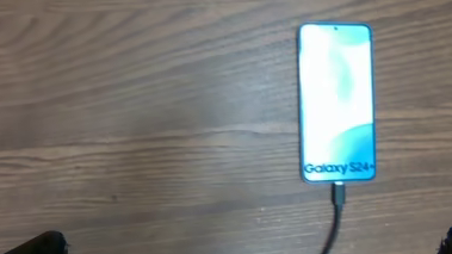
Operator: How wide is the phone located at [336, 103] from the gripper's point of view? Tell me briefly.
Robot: The width of the phone located at [336, 103] is 8 cm.
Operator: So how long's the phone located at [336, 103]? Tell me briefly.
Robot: The true length of the phone located at [336, 103], not its pixel size, is 16 cm.
